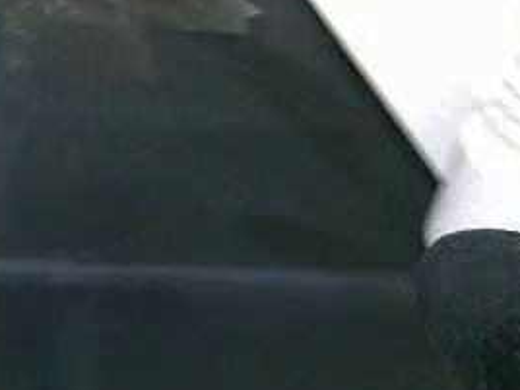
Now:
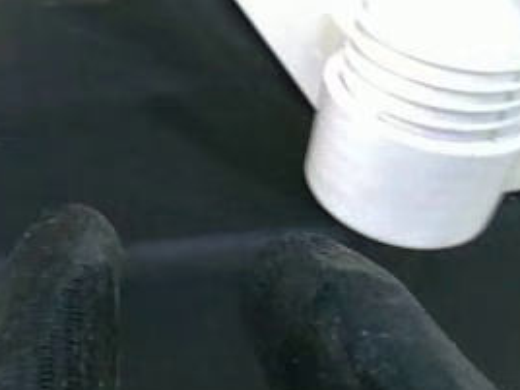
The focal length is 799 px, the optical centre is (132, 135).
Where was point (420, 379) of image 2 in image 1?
on the gripper
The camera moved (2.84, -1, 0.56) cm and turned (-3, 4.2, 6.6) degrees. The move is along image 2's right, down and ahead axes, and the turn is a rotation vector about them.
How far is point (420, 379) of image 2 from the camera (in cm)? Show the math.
In image 1: it moves with the camera, so can't triangulate
Depth by eye ≈ 6.6 cm
